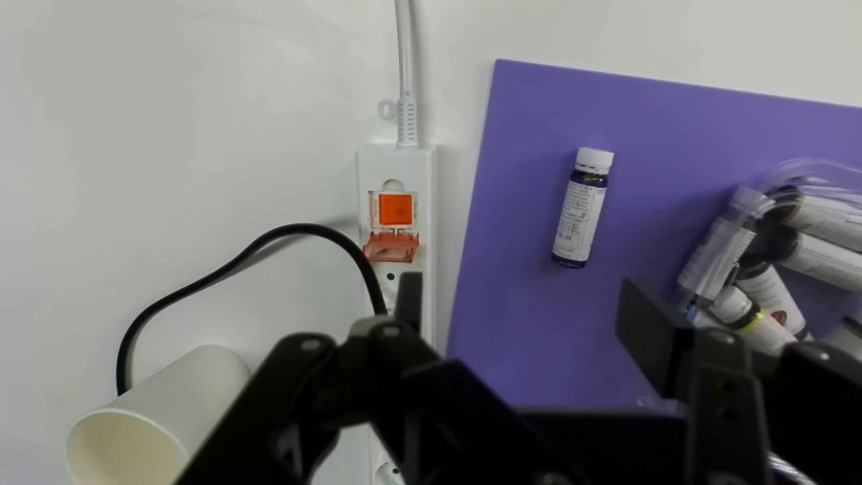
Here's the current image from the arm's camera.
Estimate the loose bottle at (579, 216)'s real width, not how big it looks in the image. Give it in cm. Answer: Roughly 2.4 cm.
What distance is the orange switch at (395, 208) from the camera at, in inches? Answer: I'd estimate 12.6 in.
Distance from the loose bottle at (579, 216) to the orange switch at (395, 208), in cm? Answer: Estimated: 11.9 cm.
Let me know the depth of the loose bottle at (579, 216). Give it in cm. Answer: The loose bottle at (579, 216) sits about 31.9 cm away.
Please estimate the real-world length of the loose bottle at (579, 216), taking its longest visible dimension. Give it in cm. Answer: Maybe 7.8 cm.
